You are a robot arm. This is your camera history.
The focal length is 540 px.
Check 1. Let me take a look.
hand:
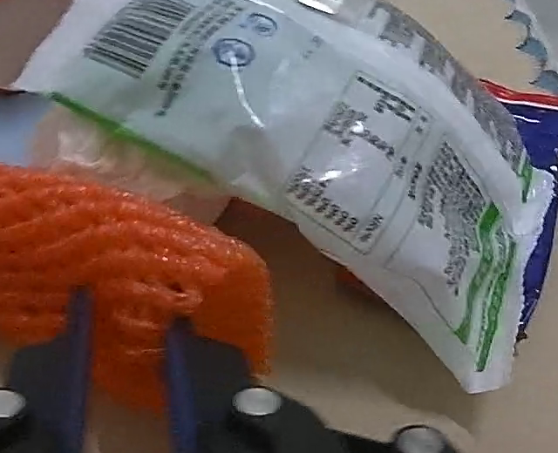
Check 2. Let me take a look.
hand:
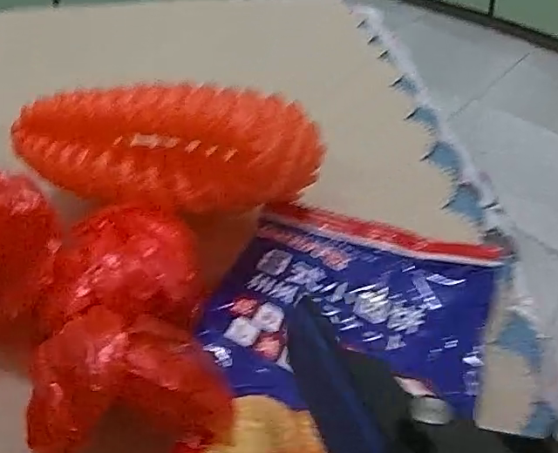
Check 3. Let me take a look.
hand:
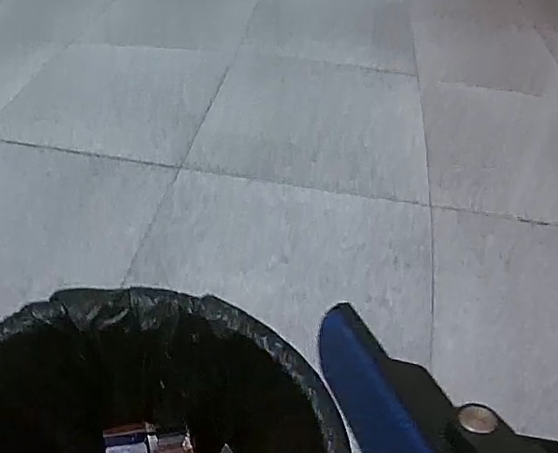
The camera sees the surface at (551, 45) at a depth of 1513 millimetres.
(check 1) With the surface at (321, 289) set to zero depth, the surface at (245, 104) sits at -35 millimetres.
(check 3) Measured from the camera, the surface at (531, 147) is 1130 millimetres away.
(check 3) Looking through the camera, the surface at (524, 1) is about 1779 millimetres away.
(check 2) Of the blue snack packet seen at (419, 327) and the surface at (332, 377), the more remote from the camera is the blue snack packet seen at (419, 327).
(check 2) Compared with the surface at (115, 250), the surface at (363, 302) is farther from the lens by 31 millimetres.
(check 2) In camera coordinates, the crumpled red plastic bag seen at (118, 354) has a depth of 120 millimetres.
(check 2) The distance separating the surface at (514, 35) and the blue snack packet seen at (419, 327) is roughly 2098 millimetres.
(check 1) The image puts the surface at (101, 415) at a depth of 153 millimetres.
